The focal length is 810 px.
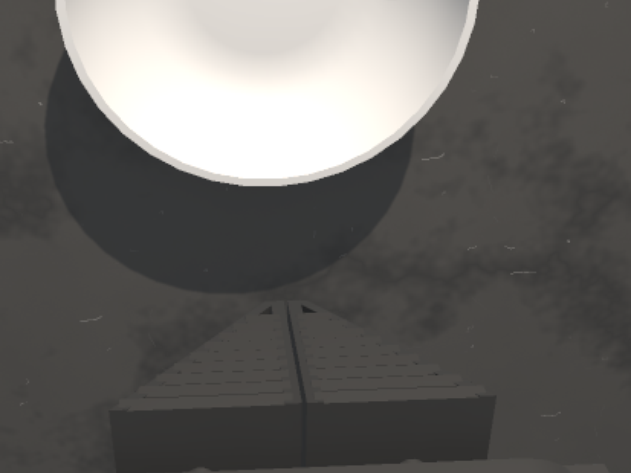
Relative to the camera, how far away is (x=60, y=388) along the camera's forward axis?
359 mm

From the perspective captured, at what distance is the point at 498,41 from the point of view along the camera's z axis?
0.983 ft

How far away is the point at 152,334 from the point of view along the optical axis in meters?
0.350

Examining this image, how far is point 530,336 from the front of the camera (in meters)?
0.377

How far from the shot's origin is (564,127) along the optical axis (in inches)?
12.69

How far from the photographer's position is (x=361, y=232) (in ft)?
1.103

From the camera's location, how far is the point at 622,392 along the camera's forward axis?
0.403 m

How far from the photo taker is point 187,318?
348 millimetres
